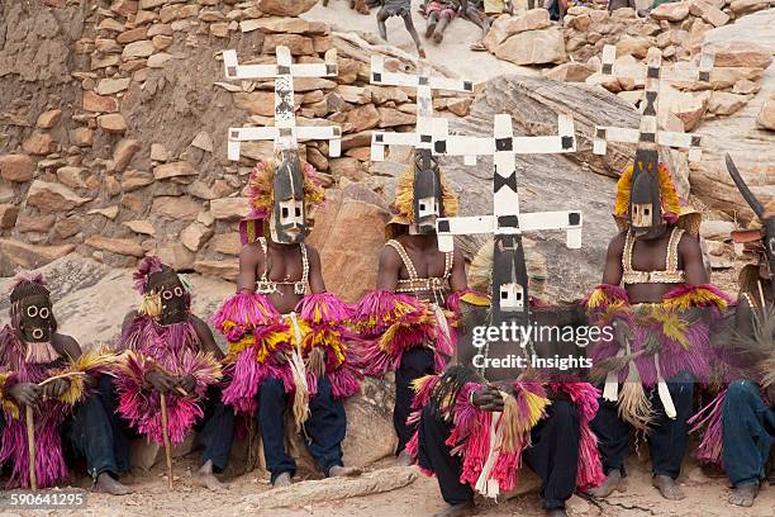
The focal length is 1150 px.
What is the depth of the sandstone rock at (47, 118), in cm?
899.2
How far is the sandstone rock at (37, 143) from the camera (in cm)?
899.2
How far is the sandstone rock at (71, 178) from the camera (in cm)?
890.6
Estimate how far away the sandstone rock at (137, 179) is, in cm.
863.3
